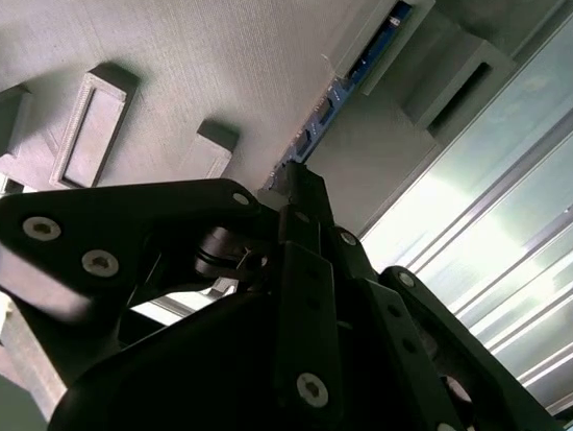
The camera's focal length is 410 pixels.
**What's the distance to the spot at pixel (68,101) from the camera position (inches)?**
6.8

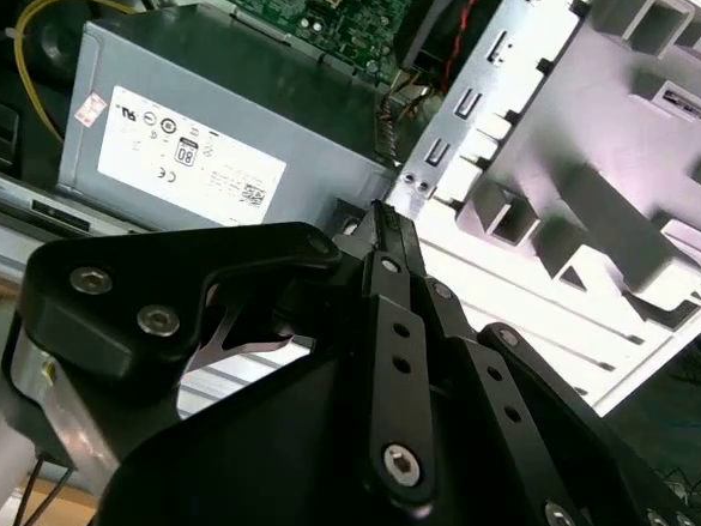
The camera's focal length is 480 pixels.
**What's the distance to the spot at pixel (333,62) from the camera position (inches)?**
13.0

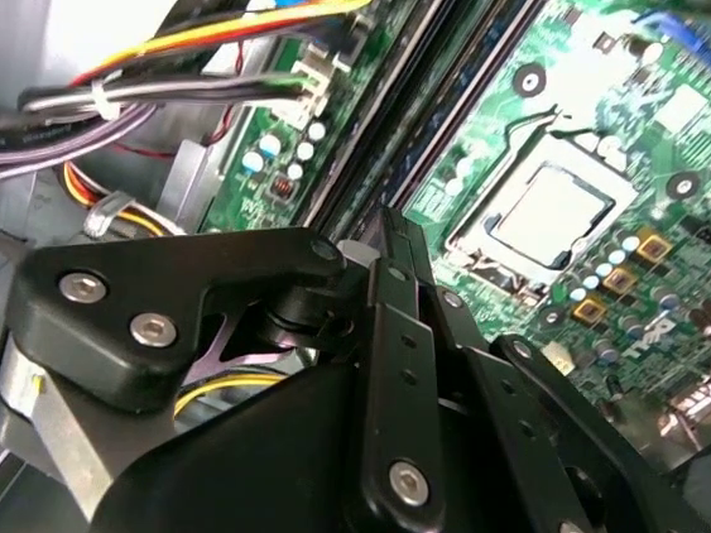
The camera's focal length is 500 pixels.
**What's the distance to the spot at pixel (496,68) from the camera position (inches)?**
6.7

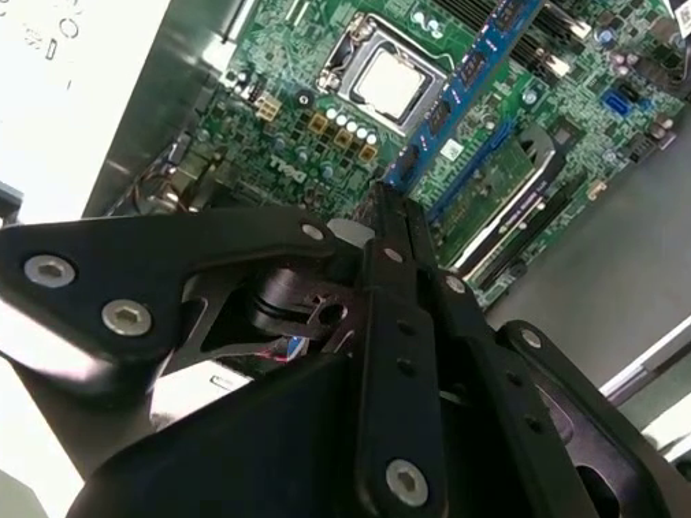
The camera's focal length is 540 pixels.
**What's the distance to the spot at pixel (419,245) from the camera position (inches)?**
5.5

